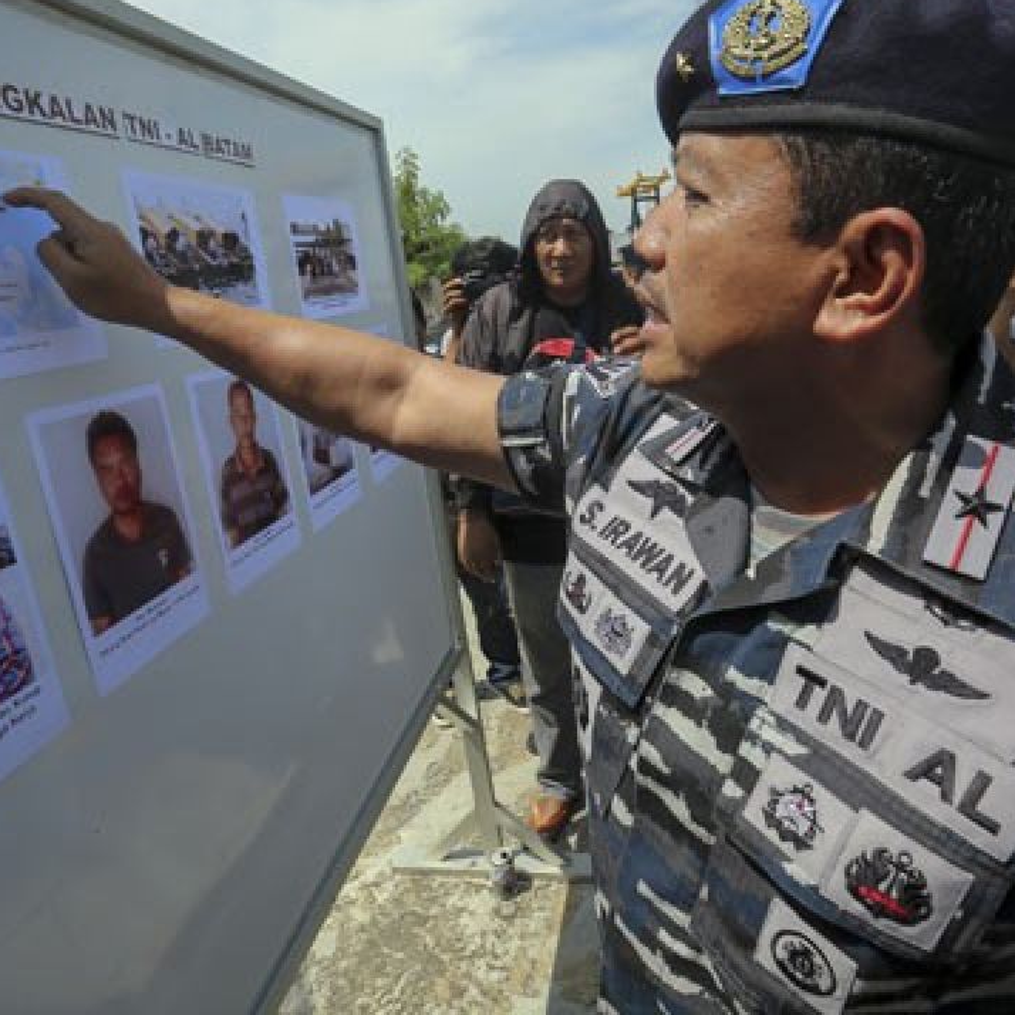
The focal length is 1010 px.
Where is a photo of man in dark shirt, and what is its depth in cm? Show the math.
Pixel: (125, 530)
Edges: (115, 412), (132, 611)
Span in the image = √((132 − 115)² + (611 − 412)²) = 200 px
Real span ≈ 20.8 cm
Depth = focal length × real span / span in the image = 1010 × 20.8 / 200 = 105.0 cm
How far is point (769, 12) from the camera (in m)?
0.898
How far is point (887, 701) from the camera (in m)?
0.831
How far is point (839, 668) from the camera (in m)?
0.856
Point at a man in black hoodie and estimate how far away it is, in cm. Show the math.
Pixel: (509, 526)
Edges: (530, 823), (556, 178)
Span in the image = √((556 − 530)² + (823 − 178)²) = 646 px
Real span ≈ 164.1 cm
Depth = focal length × real span / span in the image = 1010 × 164.1 / 646 = 256.6 cm
